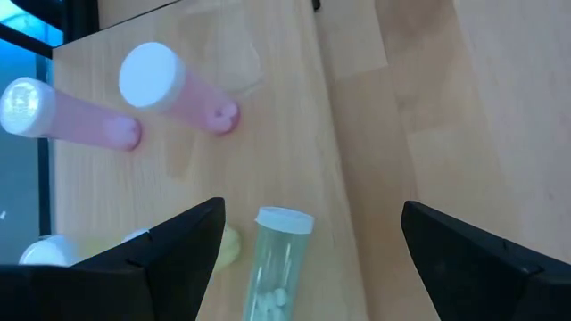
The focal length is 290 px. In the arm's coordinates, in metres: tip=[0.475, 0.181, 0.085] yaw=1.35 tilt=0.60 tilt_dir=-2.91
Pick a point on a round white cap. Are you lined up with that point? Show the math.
Round white cap: at (28, 96)
Where the gripper would land, going straight down: (331, 214)
Gap right in the image ≈ -0.125 m
Gap up in the image ≈ 0.052 m
Image right, in the arm's axes = (cos(yaw), sin(yaw)) = (cos(1.35), sin(1.35)) = (0.219, 0.976)
Image up, in the arm's axes = (-sin(yaw), cos(yaw)) = (-0.976, 0.219)
Move = gap right × image right + gap up × image up = -0.125 × (0.219, 0.976) + 0.052 × (-0.976, 0.219) = (-0.078, -0.111) m
New position = tip + move = (0.475, 0.181) + (-0.078, -0.111) = (0.397, 0.070) m
Distance to move = √((-0.078)² + (-0.111)²) = 0.136 m
Lined up (within 0.02 m)? 0.136 ≥ 0.02, so no
